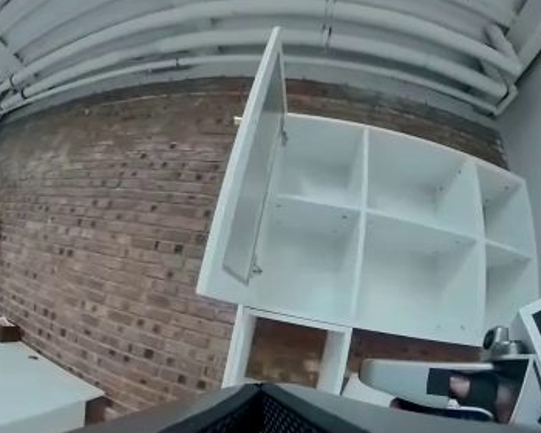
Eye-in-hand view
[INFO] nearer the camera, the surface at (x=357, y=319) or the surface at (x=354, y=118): The surface at (x=357, y=319).
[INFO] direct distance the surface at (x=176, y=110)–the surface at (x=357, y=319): 56.0 inches.
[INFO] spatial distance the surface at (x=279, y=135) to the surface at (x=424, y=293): 30.0 inches.
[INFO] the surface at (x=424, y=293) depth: 30.5 inches.
